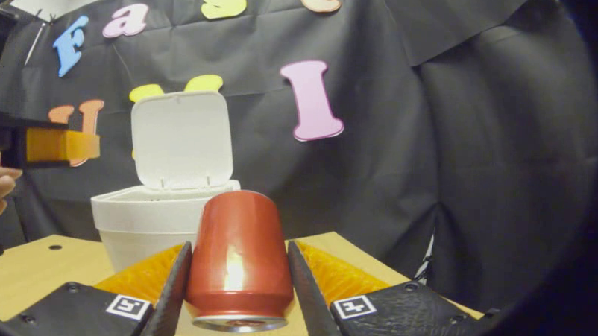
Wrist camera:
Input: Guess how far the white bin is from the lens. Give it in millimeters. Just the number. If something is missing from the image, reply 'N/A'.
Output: 226
